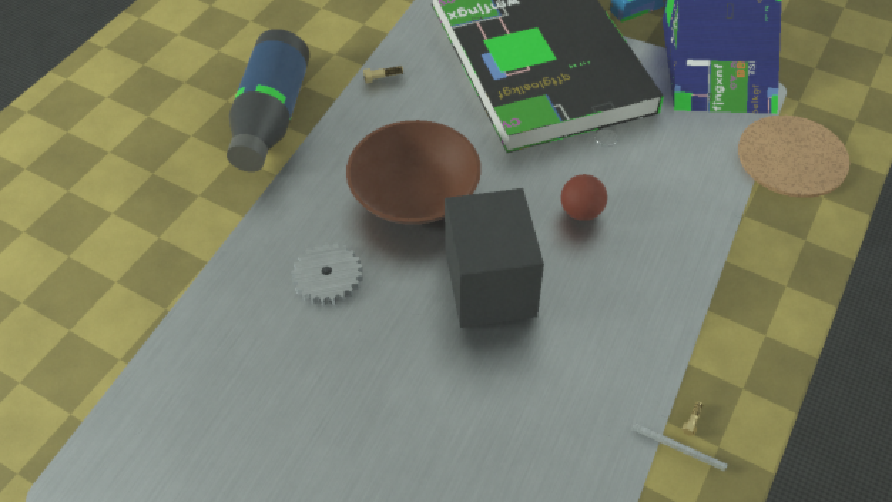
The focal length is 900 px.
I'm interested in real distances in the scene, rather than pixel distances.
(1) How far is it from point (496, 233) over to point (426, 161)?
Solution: 144 mm
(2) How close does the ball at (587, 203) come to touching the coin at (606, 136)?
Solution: 57 mm
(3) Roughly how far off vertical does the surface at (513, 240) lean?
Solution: 90°
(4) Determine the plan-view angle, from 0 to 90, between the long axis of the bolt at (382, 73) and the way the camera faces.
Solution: 77°
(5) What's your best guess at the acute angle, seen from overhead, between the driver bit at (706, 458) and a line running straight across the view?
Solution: 28°
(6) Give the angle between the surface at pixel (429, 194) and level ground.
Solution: 0°
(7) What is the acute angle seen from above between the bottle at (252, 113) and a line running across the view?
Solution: 83°
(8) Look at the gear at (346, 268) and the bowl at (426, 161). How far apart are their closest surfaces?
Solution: 31 mm
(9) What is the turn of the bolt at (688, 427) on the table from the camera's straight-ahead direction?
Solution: 30°
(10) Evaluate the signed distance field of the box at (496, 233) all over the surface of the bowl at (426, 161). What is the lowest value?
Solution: 13 mm
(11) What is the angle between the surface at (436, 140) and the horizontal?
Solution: 55°
